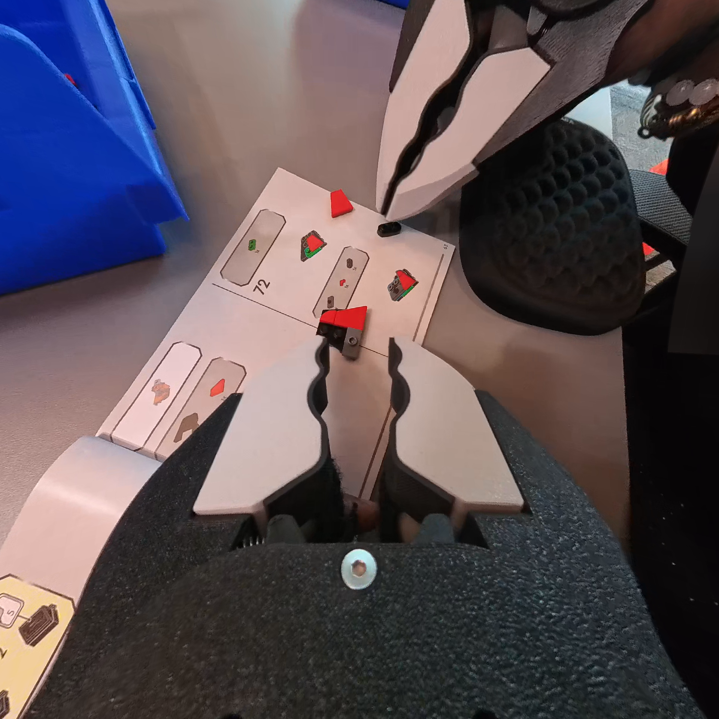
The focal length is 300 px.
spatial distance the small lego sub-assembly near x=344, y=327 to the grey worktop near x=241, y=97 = 19 cm
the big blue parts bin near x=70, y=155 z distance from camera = 10 cm
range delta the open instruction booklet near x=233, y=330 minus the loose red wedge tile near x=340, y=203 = -3 cm
